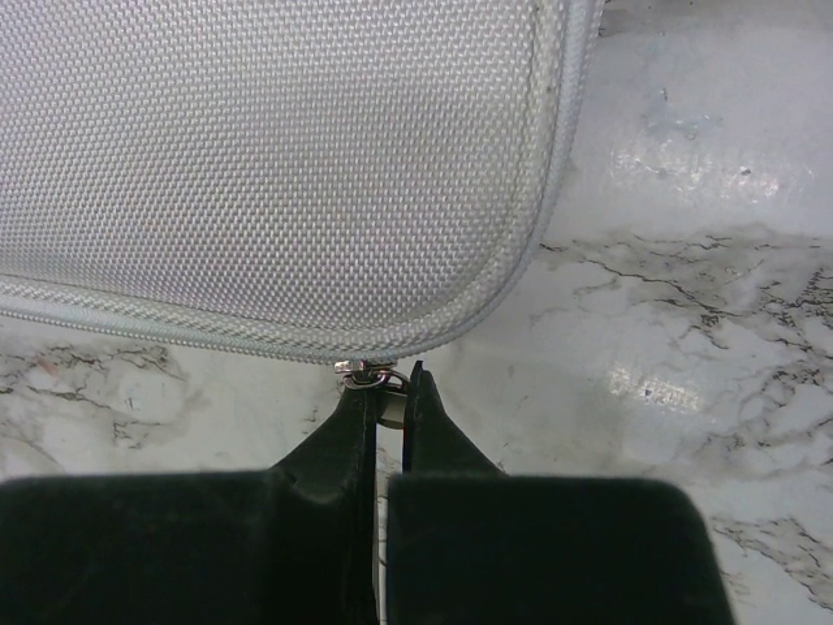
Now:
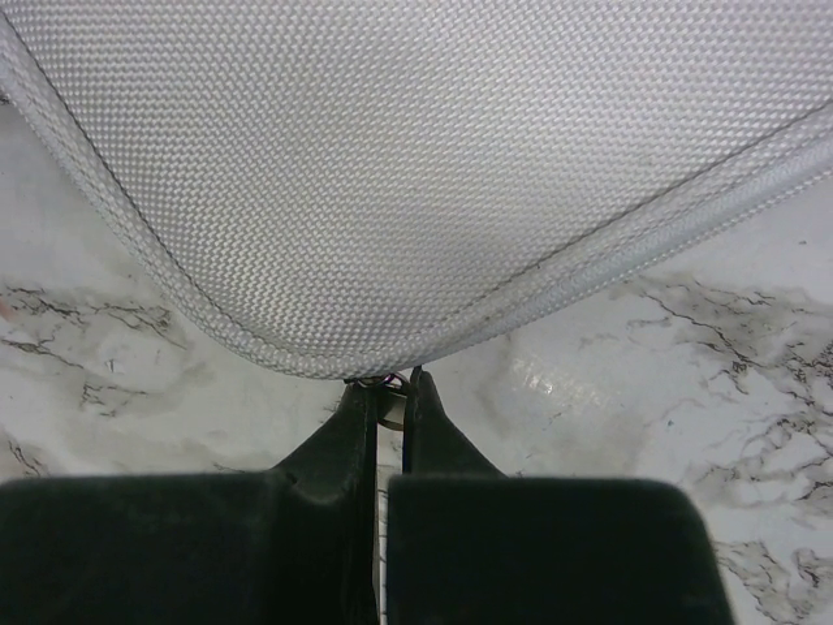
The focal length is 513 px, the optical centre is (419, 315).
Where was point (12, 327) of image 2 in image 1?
[55, 380]
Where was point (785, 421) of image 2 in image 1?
[782, 373]
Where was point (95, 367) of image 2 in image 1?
[119, 406]
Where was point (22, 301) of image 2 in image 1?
[59, 357]
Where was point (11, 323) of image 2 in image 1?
[54, 377]
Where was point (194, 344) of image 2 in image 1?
[189, 374]
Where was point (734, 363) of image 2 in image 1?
[703, 317]
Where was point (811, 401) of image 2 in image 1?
[808, 346]
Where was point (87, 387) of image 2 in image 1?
[116, 424]
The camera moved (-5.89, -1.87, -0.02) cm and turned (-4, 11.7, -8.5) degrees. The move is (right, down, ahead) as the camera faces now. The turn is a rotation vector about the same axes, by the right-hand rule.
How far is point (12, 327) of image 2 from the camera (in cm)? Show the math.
In image 1: (55, 380)
Lens distortion: small
With the camera's turn undone = (55, 380) rotated by (4, -11.7, 8.5) degrees = (-135, 279)
Disparity in x = -135 − 12 = -147 px
Pixels from centre = -135 − 419 = -554 px
Depth = (focal length × move right − pixels from centre × move ahead) / disparity = (513 × (-5.89) − (-554) × (-0.02)) / (-147) = (-3021.57 − 11.08) / (-147) = -3032.65 / (-147) = 20.6 cm
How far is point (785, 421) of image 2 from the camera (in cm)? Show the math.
In image 1: (782, 373)
Lens distortion: small
With the camera's turn undone = (782, 373) rotated by (4, -11.7, 8.5) degrees = (633, 372)
Disparity in x = 633 − 785 = -152 px
Pixels from centre = 633 − 419 = 214 px
Depth = (focal length × move right − pixels from centre × move ahead) / disparity = (513 × (-5.89) − 214 × (-0.02)) / (-152) = (-3021.57 − (-4.28)) / (-152) = -3017.29 / (-152) = 19.9 cm
